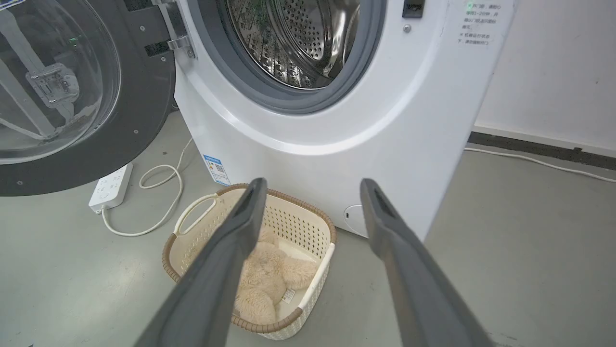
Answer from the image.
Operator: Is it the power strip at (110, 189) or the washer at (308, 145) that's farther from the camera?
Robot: power strip
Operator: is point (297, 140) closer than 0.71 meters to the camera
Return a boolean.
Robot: true
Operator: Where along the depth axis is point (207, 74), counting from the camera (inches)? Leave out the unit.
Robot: 19.4
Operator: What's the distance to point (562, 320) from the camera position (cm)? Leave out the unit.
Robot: 41.6
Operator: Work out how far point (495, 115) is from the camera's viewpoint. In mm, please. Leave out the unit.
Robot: 743
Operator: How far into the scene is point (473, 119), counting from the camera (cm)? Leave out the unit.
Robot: 29.0
